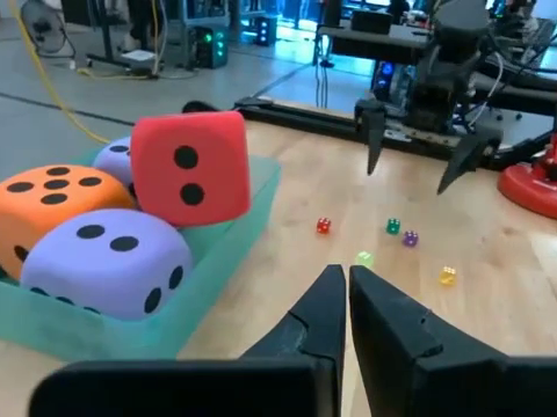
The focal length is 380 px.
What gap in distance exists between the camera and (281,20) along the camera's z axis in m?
5.57

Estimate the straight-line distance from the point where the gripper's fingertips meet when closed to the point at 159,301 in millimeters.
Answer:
175

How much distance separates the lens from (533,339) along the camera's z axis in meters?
0.31

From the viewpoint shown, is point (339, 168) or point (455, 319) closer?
point (455, 319)

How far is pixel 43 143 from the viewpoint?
248.1 centimetres

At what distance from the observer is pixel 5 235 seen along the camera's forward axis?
0.28m

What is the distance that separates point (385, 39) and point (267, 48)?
499.7 cm

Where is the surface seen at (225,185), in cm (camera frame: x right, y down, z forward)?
(-3.7, -1.6, 27.7)

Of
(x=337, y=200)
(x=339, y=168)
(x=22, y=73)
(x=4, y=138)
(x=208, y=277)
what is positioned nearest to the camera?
(x=208, y=277)

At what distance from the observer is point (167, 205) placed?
27.8cm

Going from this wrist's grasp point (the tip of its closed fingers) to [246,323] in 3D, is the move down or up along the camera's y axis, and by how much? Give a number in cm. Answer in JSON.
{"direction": "down", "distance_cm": 7.2}

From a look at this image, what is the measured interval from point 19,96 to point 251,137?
3.29 metres

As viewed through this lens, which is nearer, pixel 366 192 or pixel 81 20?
pixel 366 192

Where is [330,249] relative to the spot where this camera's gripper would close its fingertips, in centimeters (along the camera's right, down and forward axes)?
(3.6, 2.4, 28.9)

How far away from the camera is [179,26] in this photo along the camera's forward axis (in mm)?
4421

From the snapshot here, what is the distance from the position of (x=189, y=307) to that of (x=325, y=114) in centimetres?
57.5

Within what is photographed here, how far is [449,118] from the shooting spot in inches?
17.84

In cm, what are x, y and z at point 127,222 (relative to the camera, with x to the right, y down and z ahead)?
(-10.3, 1.0, 26.6)

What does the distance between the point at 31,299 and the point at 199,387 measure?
23.4cm

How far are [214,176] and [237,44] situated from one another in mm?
5928

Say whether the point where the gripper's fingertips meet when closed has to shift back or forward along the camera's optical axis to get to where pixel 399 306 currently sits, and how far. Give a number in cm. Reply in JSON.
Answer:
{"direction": "back", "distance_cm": 3.3}

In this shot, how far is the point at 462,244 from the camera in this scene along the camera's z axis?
1.393 ft

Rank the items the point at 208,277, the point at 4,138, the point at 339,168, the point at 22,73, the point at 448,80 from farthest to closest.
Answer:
the point at 22,73, the point at 4,138, the point at 339,168, the point at 448,80, the point at 208,277

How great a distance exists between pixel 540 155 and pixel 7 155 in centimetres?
261.6

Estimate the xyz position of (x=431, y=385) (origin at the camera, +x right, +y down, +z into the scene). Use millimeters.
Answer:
(22, 25, 51)

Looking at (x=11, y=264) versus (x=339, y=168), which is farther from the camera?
(x=339, y=168)

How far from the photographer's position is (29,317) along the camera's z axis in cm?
24.0
